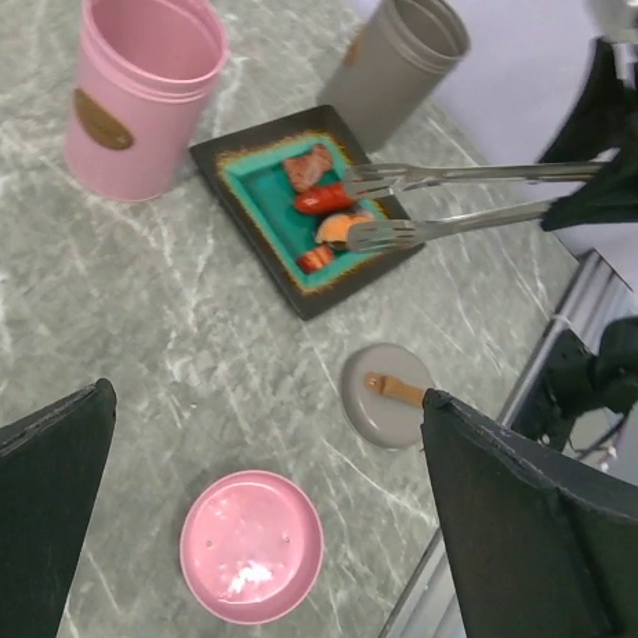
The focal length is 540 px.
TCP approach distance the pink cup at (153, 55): 39.6 cm
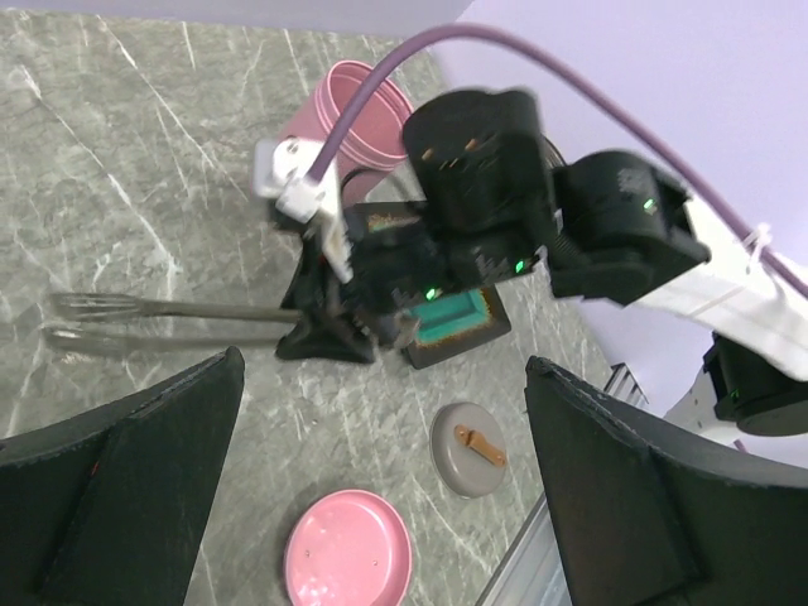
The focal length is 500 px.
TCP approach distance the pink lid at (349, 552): 2.5 cm
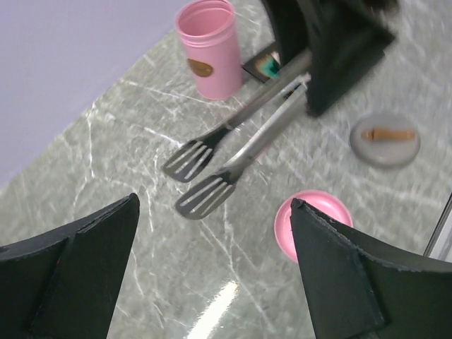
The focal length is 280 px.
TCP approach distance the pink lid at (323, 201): 15.7 cm
